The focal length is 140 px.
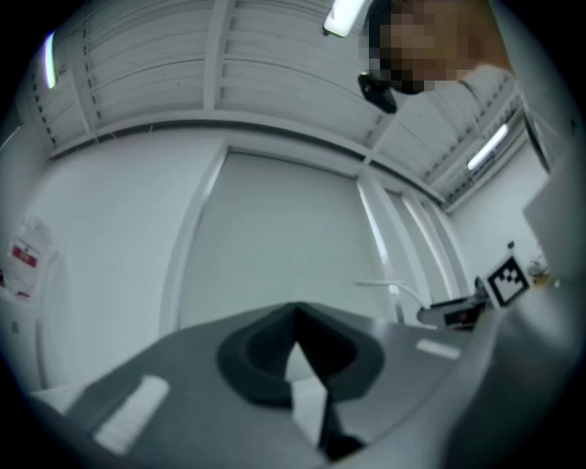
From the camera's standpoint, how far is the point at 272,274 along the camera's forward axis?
730 millimetres

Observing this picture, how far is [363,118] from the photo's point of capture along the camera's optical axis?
1.25 meters

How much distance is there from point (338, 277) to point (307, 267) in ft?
0.73

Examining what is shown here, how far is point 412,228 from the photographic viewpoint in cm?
160.6

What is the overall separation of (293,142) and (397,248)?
4.740 feet

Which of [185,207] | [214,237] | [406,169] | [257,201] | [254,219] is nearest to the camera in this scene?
[185,207]

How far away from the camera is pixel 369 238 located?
1.14 m

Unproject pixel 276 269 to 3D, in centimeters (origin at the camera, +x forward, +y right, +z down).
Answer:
(75.1, -9.4, 19.5)

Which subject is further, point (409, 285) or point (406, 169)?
point (406, 169)

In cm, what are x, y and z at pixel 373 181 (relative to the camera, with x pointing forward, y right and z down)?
(145.9, 94.7, -63.5)

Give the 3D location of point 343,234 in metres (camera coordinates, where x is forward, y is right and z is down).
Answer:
(1.063, 0.398, -0.006)

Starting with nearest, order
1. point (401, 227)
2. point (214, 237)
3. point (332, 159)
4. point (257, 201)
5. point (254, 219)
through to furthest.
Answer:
point (214, 237) → point (254, 219) → point (257, 201) → point (401, 227) → point (332, 159)

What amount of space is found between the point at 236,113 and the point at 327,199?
3.913 ft

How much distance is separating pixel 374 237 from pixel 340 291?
0.69 m

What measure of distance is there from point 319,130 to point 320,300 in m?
1.57

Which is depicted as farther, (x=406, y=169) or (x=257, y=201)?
(x=406, y=169)

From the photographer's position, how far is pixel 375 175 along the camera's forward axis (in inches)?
65.57

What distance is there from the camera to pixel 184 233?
1.919ft

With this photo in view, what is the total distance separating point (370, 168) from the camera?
1.60m

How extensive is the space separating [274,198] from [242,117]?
2.955 feet

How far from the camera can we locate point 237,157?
116.9cm

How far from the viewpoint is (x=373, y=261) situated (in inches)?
40.00

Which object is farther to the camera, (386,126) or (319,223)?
(386,126)
